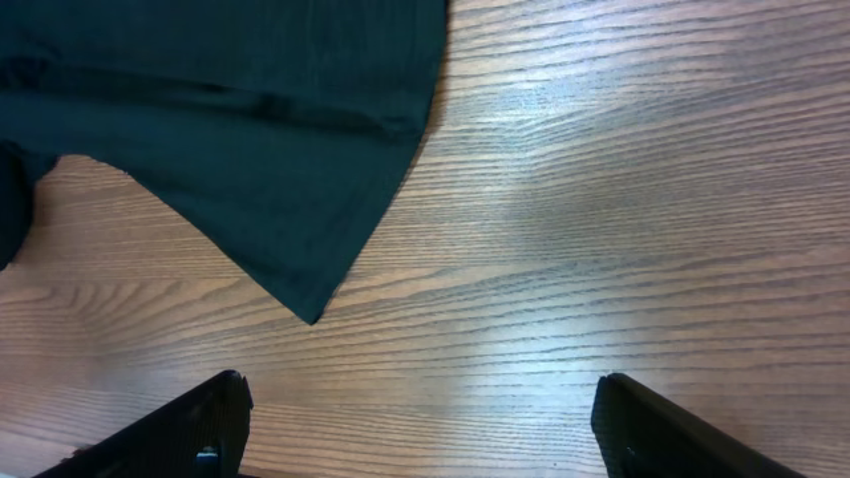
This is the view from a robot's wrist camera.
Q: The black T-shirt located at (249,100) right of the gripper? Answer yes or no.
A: no
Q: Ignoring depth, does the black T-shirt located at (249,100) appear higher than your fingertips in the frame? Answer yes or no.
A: yes
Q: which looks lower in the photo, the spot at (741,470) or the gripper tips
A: the spot at (741,470)
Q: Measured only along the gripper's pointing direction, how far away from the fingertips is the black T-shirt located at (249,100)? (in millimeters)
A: about 260 mm
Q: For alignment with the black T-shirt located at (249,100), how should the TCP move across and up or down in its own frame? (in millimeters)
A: left: 130 mm, up: 31 mm
